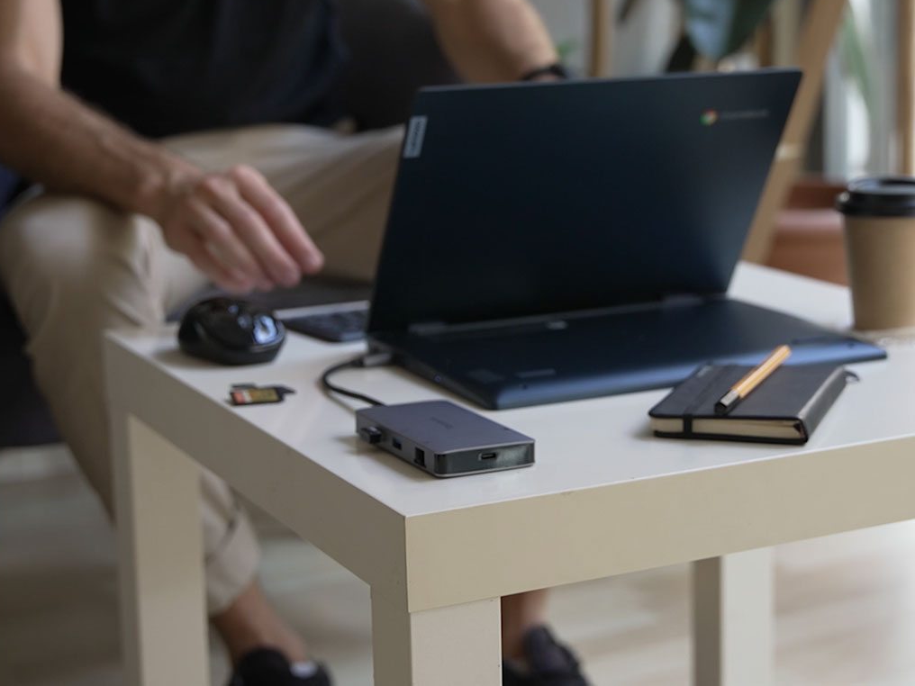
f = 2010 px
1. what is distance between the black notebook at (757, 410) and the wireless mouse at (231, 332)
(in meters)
0.43 m
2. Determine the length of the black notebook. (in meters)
0.13 m
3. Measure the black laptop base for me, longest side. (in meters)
0.38 m
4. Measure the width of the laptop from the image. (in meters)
0.29 m
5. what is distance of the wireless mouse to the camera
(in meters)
1.53 m
